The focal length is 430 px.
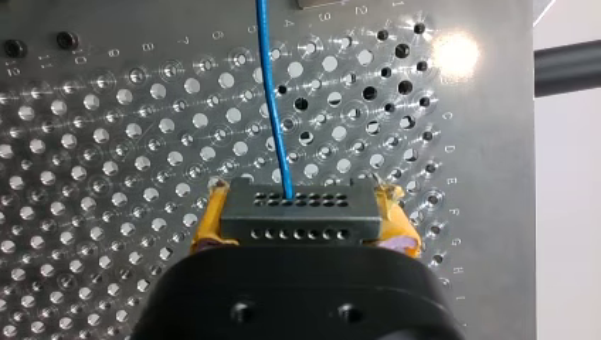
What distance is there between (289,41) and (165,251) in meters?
0.163

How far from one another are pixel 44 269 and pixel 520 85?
32.3 centimetres

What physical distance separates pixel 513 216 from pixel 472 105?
0.263 ft

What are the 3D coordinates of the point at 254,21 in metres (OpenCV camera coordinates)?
(-0.028, -0.095, 0.254)

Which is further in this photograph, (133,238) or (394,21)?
(133,238)

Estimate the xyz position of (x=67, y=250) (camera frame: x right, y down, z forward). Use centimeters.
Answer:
(-15.3, 4.4, 27.9)

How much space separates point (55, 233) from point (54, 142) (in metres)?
0.059

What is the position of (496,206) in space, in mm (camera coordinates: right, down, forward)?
(128, 16, 283)

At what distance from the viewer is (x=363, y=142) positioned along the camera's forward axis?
27.3cm

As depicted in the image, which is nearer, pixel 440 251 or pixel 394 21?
pixel 394 21

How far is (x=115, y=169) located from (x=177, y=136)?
45mm

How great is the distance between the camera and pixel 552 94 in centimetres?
29.2

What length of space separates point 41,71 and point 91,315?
160 millimetres

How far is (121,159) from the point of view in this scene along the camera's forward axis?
10.83 inches

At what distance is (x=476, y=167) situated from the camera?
27.6 centimetres

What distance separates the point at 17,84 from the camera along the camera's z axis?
25.7cm

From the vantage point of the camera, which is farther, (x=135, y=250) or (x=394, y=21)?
(x=135, y=250)

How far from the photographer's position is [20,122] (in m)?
0.262

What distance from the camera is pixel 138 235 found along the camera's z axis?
0.290 metres

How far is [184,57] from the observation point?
26.2 cm

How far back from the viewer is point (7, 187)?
26.9cm
